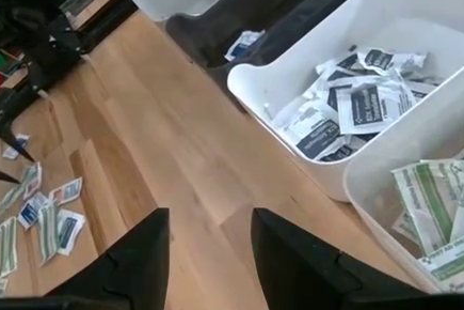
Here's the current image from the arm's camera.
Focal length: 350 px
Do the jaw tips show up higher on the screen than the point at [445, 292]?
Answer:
Yes
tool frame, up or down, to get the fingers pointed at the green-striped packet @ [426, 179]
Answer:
Down
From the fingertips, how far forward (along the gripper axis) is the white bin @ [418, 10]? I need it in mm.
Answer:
244 millimetres
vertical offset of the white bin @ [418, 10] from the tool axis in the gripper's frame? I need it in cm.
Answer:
Up 7.4 centimetres
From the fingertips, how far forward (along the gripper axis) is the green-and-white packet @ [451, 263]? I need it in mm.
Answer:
70 millimetres
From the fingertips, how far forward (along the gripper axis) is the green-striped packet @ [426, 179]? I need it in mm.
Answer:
103 millimetres
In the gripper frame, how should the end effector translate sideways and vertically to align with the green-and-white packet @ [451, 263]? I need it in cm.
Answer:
Right 14.7 centimetres, then down 7.1 centimetres
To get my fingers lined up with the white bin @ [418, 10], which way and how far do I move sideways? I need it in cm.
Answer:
Right 20.4 centimetres
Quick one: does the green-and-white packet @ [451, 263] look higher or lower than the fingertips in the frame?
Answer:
Lower
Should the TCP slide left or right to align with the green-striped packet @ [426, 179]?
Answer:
Right
